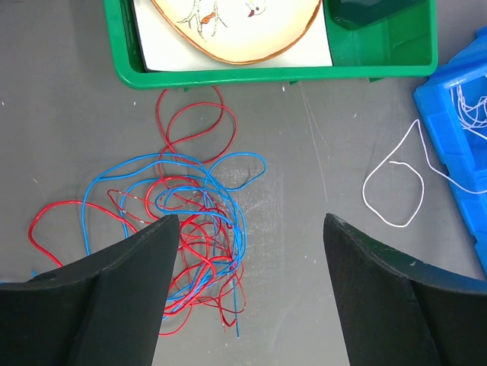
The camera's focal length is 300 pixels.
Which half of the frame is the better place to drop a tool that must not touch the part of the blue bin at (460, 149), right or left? Left.
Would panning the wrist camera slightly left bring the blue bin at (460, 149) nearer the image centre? No.
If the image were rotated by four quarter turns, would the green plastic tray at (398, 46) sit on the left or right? Right.
